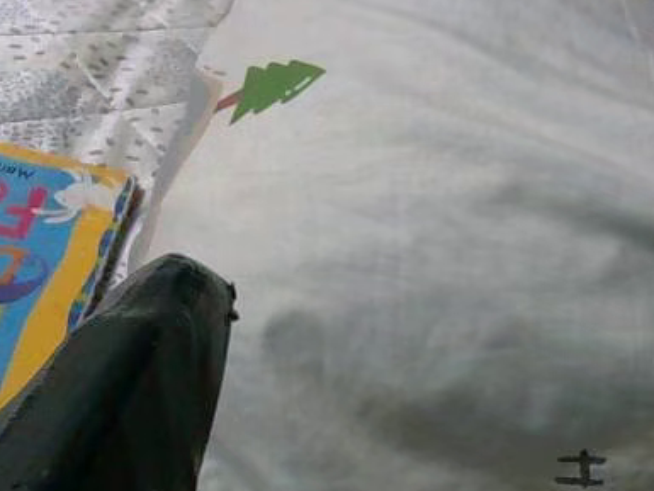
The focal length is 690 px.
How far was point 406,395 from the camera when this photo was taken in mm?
249

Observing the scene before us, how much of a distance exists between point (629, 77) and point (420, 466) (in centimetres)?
17.9

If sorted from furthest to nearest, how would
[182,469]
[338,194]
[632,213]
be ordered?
1. [338,194]
2. [632,213]
3. [182,469]

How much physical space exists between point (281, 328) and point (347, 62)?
125mm

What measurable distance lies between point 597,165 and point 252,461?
16.7 cm

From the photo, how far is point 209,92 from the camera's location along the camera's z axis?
1.186ft

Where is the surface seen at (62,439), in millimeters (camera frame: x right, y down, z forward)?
(-22, 16, 61)

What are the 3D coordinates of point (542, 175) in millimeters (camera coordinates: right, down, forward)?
(78, -25, 246)

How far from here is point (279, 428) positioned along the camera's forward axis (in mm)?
257

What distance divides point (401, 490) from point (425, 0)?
0.219 metres

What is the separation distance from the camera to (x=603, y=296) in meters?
0.235

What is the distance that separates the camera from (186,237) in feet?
0.939

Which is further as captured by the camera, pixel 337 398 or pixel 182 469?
pixel 337 398

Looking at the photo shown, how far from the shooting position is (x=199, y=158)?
30.8 cm

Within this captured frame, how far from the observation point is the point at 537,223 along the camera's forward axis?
0.241m

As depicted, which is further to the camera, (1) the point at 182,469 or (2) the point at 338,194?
(2) the point at 338,194

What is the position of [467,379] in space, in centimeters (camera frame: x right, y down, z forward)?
(5.0, 4.8, 24.5)

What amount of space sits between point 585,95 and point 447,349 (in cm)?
11.4

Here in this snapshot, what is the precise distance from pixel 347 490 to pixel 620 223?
140 mm

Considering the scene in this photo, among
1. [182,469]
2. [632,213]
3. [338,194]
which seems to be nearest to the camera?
[182,469]

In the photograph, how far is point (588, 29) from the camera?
30.9 cm

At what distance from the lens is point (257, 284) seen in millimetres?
260
